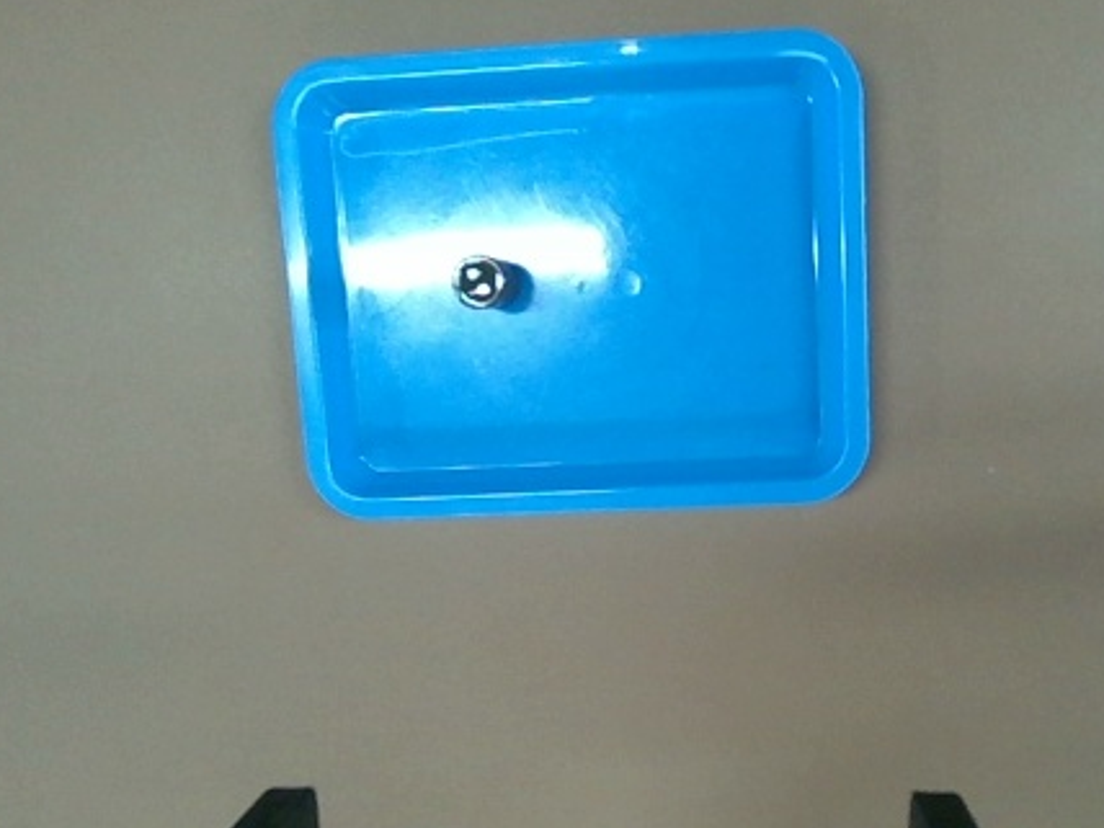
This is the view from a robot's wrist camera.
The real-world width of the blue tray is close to 0.330 meters.
